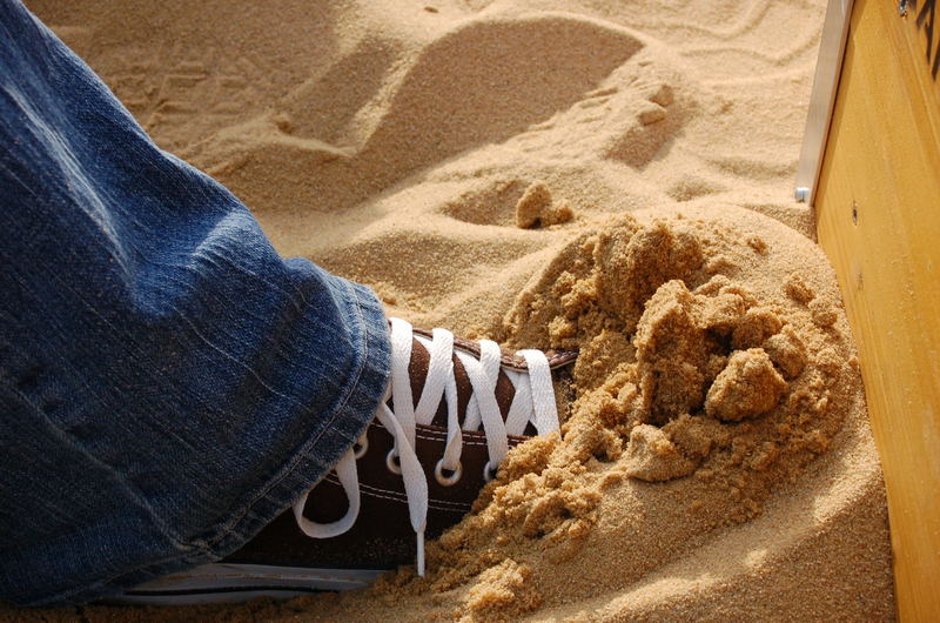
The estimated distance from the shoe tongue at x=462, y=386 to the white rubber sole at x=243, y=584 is 10.9 centimetres.
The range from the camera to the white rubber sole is 51.4 centimetres.
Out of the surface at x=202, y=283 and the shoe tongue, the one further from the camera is the shoe tongue.
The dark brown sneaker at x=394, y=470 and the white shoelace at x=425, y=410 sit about 2.6 centimetres from each other.
